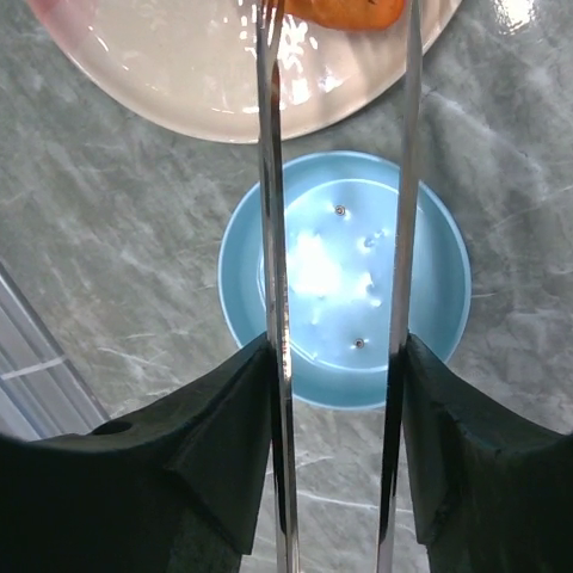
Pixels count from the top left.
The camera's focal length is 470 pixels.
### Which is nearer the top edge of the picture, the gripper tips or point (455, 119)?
Point (455, 119)

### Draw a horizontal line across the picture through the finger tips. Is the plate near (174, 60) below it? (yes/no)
No

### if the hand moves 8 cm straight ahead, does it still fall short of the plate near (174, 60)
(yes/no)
Yes

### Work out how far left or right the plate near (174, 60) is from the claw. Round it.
Left 7 cm

